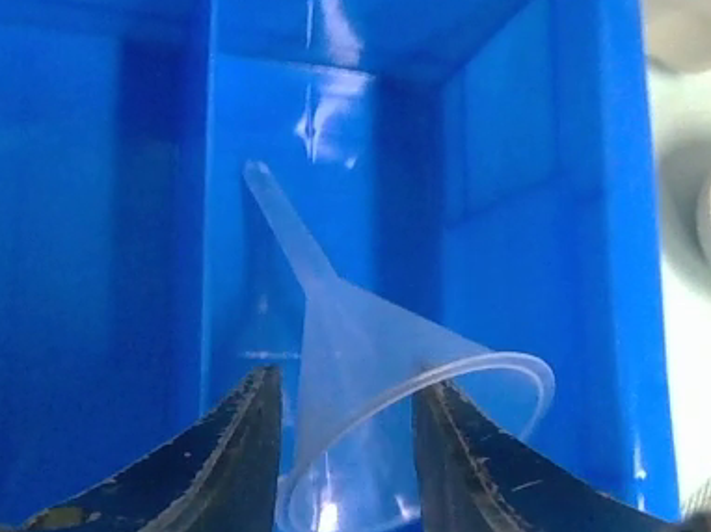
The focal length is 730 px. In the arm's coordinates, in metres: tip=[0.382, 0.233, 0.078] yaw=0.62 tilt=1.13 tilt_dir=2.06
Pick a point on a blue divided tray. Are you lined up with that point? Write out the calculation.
Blue divided tray: pixel (26, 58)
Where the gripper would land if lowered straight down: (293, 409)
Error right in the picture ≈ -0.076 m
Error up in the picture ≈ 0.093 m
Picture right, in the arm's axes = (cos(yaw), sin(yaw)) = (cos(0.62), sin(0.62)) = (0.814, 0.581)
Picture up, in the arm's axes = (-sin(yaw), cos(yaw)) = (-0.581, 0.814)
Move = error right × picture right + error up × picture up = -0.076 × (0.814, 0.581) + 0.093 × (-0.581, 0.814) = (-0.116, 0.032) m
New position = tip + move = (0.382, 0.233) + (-0.116, 0.032) = (0.266, 0.265) m
Length of the move = √((-0.116)² + 0.032²) = 0.120 m
Lined up (within 0.02 m)? 0.120 ≥ 0.02, so no
